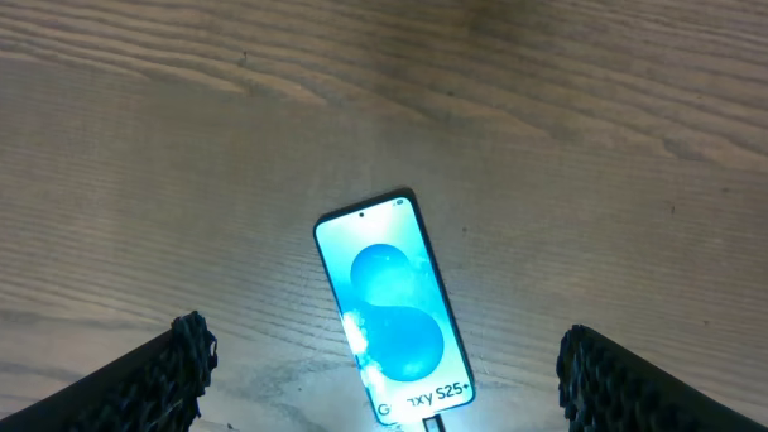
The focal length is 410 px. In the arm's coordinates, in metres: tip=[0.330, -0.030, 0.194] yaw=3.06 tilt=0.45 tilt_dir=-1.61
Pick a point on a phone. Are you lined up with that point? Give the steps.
Phone: pixel (377, 255)
Where the gripper would land: (389, 250)
Error right in the picture ≈ -0.009 m
Error up in the picture ≈ -0.005 m
Picture right, in the arm's axes = (cos(yaw), sin(yaw)) = (cos(3.06), sin(3.06)) = (-0.997, 0.082)
Picture up, in the arm's axes = (-sin(yaw), cos(yaw)) = (-0.082, -0.997)
Move = error right × picture right + error up × picture up = -0.009 × (-0.997, 0.082) + (-0.005) × (-0.082, -0.997) = (0.009, 0.004) m
New position = tip + move = (0.330, -0.030) + (0.009, 0.004) = (0.339, -0.026) m
Length of the move = √(0.009² + 0.004²) = 0.010 m
Lined up (within 0.02 m)? 0.010 < 0.02, so yes
